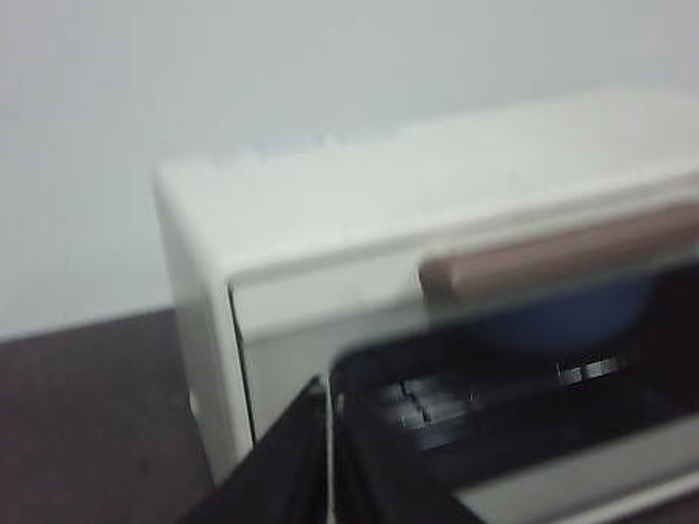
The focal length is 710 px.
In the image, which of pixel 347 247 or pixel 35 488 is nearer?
pixel 347 247

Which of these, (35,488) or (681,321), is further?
(35,488)

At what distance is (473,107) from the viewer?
0.731 m

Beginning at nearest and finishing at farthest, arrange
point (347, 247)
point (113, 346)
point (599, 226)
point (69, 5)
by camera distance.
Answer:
1. point (347, 247)
2. point (599, 226)
3. point (69, 5)
4. point (113, 346)

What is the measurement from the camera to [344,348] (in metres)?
0.282

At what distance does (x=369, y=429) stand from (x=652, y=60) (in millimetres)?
773

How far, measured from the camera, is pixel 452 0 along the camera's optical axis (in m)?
0.687

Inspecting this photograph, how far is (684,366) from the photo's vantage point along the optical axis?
1.253 feet

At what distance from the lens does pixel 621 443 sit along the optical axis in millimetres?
370

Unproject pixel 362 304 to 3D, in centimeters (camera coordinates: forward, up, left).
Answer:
(27.5, -1.6, -0.5)

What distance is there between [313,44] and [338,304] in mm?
456

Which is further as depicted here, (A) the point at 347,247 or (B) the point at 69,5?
(B) the point at 69,5

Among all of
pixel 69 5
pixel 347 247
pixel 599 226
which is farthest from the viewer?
pixel 69 5

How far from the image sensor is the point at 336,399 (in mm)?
115

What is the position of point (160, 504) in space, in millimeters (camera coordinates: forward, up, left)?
(452, -152, 119)

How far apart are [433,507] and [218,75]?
2.045ft

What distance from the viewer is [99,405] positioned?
1.870 feet

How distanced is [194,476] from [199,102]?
1.140ft

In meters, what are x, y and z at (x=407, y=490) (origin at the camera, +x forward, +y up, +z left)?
(0.084, -0.026, -0.007)

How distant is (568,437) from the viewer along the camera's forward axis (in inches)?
14.57

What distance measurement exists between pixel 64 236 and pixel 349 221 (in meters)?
0.465

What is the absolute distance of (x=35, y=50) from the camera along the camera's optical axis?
0.609m

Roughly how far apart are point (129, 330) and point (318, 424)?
627 millimetres
